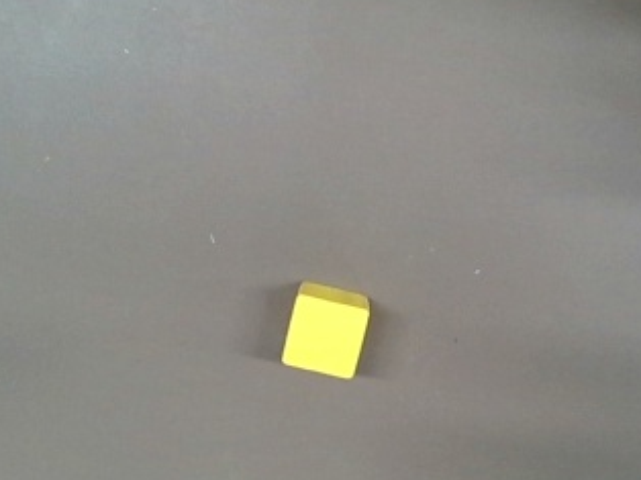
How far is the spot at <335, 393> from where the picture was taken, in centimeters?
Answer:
58.3 centimeters
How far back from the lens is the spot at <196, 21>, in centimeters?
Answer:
54.9 centimeters
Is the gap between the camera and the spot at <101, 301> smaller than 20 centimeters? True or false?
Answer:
false
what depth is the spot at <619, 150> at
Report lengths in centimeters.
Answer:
54.8 centimeters
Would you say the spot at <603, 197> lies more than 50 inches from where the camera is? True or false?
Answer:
false
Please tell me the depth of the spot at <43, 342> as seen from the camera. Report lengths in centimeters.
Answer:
58.8 centimeters
